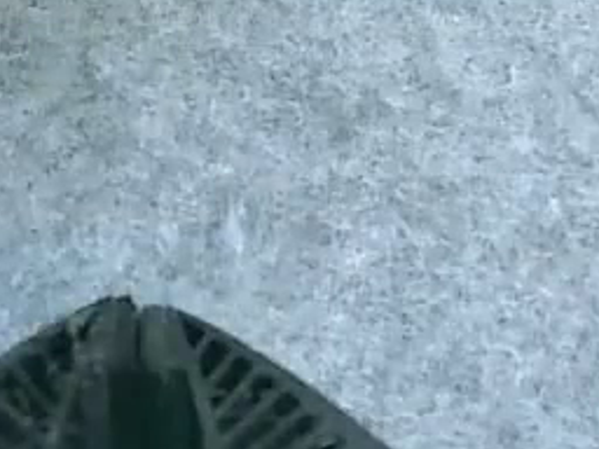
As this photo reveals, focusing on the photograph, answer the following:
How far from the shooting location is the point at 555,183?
0.546 feet

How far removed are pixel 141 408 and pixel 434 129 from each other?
7.4cm

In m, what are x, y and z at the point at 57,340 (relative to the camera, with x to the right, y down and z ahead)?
(-0.026, 0.013, 0.116)

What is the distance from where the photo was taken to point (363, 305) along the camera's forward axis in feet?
0.526

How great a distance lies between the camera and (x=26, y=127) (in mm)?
165

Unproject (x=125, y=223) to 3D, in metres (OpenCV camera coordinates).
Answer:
(-0.027, 0.000, 0.162)

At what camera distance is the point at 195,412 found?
10.9cm

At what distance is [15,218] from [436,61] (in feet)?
0.234

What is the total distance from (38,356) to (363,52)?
80mm

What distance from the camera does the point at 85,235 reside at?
16.1 cm

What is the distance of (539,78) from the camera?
0.559 feet

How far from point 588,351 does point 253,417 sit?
2.87 inches

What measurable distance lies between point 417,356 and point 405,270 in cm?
1.3

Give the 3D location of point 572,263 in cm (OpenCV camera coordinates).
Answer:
(4.2, 0.6, 16.4)

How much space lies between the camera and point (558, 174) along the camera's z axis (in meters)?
0.167

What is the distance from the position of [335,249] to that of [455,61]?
3.7 centimetres

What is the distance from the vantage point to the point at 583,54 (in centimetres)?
17.2

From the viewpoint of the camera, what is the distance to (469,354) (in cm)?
16.0
